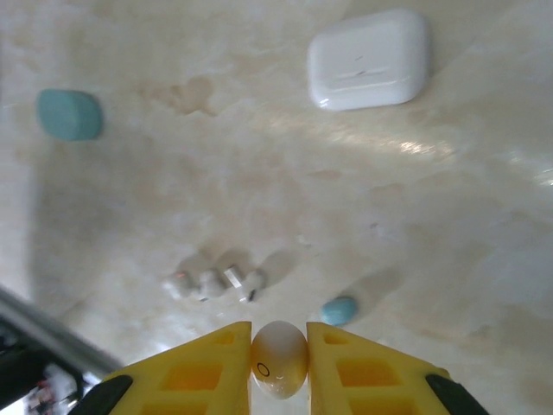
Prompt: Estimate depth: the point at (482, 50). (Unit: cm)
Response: 15.9 centimeters

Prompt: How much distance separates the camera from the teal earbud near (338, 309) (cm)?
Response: 21.2 centimeters

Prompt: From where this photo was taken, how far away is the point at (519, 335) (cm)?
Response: 17.5 centimeters

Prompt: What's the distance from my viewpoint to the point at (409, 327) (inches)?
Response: 8.0 inches

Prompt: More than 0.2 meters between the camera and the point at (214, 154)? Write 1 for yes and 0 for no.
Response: 1

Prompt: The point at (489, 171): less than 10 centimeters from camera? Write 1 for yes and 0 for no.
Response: 0

